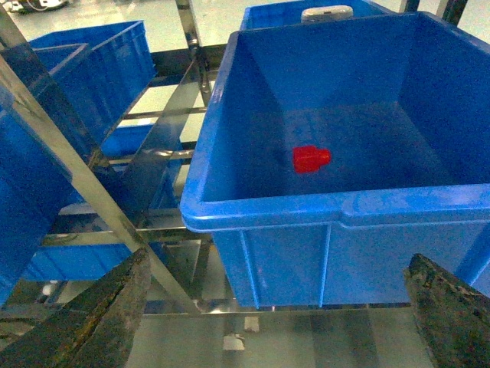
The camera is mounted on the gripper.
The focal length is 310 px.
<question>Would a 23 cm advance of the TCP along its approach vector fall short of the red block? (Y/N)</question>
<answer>Y</answer>
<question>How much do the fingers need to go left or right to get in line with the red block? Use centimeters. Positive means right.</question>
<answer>8.3</answer>
